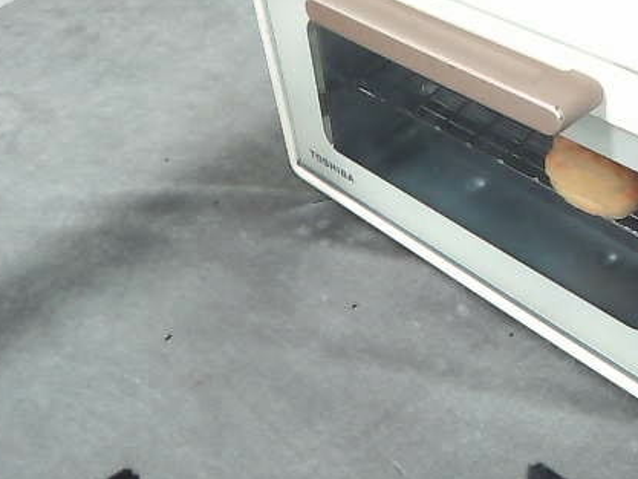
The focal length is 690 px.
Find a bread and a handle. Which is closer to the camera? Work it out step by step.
Bread: pixel (600, 187), depth ≈ 31.2 cm
Handle: pixel (531, 92), depth ≈ 24.8 cm
Depths: 24.8 < 31.2
Answer: handle
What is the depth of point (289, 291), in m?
0.463
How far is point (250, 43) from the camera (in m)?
0.644
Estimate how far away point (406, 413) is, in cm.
39.8
